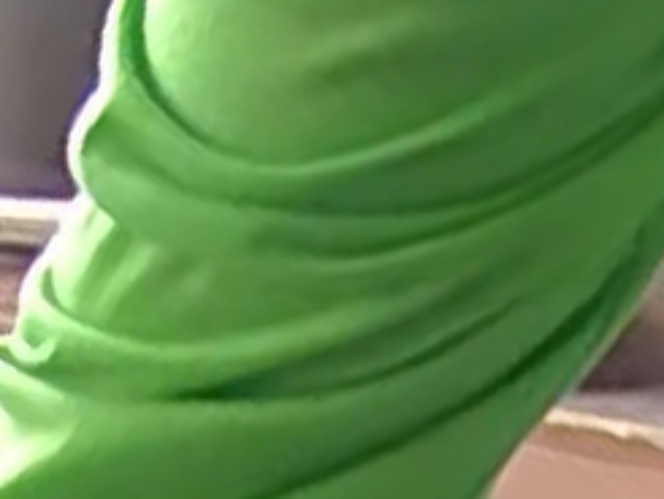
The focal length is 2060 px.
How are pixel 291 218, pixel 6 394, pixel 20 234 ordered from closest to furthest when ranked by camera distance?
pixel 291 218, pixel 6 394, pixel 20 234

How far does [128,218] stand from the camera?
0.363m

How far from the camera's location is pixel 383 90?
1.087 ft

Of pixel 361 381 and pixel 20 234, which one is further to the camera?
pixel 20 234

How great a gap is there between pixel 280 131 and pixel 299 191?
11 mm

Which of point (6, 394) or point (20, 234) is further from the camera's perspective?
point (20, 234)

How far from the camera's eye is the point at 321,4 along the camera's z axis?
33.0 centimetres

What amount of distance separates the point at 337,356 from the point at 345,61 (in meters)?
0.052

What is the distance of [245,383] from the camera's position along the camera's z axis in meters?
0.354

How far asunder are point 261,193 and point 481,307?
0.143ft

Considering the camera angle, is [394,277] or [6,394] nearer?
[394,277]

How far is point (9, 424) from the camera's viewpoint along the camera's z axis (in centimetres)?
38.6

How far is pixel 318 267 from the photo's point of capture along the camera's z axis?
340 millimetres

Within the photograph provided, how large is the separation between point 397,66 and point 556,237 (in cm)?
4.7

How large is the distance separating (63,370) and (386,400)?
0.061 metres

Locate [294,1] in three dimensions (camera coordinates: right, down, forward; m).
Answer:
(-0.006, -0.040, 0.335)

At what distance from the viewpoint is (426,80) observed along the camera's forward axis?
328mm

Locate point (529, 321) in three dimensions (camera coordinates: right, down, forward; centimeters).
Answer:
(3.4, 1.3, 36.3)

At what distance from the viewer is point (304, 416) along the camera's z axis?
353mm

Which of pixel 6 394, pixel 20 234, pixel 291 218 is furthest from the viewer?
pixel 20 234

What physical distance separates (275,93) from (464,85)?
0.034 metres

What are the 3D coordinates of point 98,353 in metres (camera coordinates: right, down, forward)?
(-0.042, 0.019, 0.372)

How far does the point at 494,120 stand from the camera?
0.333m
